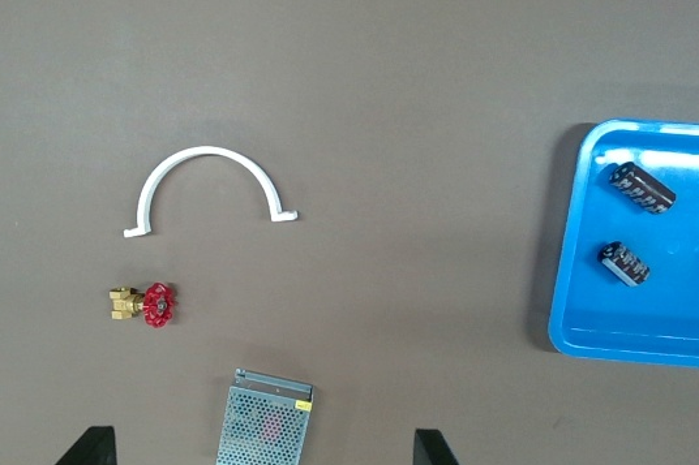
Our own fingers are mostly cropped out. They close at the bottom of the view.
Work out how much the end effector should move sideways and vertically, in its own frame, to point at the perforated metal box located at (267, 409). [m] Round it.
left 0.02 and down 0.15
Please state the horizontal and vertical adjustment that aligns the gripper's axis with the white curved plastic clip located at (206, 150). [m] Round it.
left 0.09 and up 0.16
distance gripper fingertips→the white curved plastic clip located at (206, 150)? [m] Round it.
0.45
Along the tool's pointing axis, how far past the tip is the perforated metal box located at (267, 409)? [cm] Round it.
42
